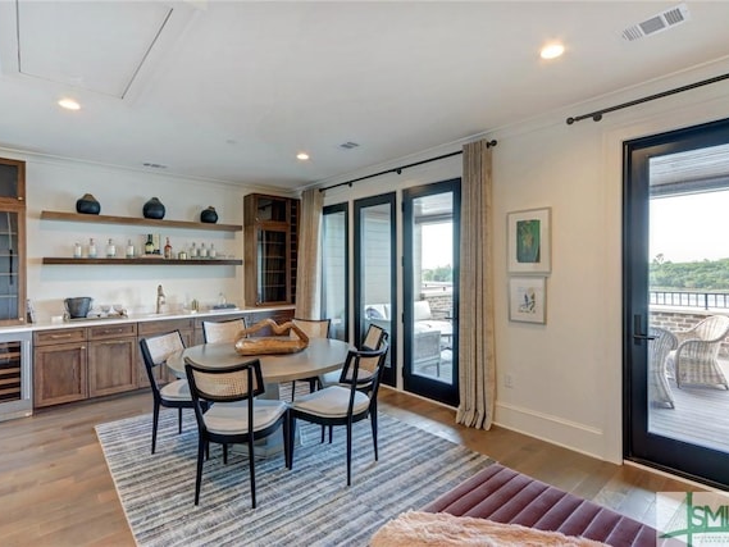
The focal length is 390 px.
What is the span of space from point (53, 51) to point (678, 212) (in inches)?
159

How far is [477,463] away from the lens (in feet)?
9.45

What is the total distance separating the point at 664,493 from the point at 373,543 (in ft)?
7.26

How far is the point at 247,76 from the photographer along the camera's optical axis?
257cm

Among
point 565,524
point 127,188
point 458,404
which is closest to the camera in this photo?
point 565,524

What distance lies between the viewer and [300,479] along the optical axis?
2.69m

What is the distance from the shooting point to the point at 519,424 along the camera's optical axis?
340 centimetres

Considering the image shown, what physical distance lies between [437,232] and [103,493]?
3.50 m

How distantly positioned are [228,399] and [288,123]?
233 centimetres

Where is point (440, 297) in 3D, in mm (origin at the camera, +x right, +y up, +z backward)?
(824, -263, -4172)

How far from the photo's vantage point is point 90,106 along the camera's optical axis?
307 cm

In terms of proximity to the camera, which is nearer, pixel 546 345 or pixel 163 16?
pixel 163 16

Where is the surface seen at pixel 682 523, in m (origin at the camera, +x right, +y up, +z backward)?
(1.72, -1.35, -2.03)

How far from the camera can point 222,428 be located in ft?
8.00

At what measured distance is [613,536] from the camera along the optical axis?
53.5 inches

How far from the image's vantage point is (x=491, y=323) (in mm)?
3521

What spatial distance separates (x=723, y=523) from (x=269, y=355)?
9.53 ft

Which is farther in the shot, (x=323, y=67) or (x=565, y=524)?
(x=323, y=67)

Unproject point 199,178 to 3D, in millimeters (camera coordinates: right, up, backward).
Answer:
(-2301, 1326, -5496)

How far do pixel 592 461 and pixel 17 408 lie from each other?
519 cm

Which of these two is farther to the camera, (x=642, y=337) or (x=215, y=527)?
(x=642, y=337)

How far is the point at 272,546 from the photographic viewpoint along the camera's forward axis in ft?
6.77

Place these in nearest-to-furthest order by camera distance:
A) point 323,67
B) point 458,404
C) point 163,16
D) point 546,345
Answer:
point 163,16 < point 323,67 < point 546,345 < point 458,404
